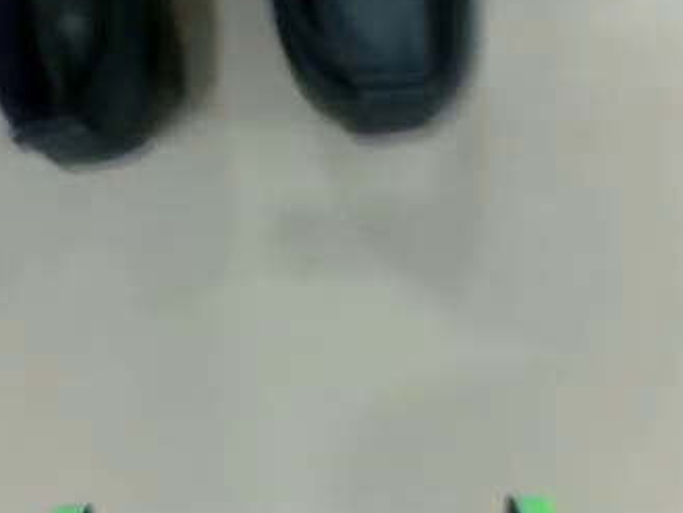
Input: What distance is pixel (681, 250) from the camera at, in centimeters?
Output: Estimated at 33.5 cm.
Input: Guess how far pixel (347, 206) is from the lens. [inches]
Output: Pixel (347, 206) sits about 13.1 in away.
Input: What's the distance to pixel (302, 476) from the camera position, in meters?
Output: Roughly 0.369 m from the viewpoint.
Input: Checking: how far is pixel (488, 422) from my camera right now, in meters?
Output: The depth is 0.360 m.
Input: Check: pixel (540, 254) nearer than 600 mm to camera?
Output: Yes
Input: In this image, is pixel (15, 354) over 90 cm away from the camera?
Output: No
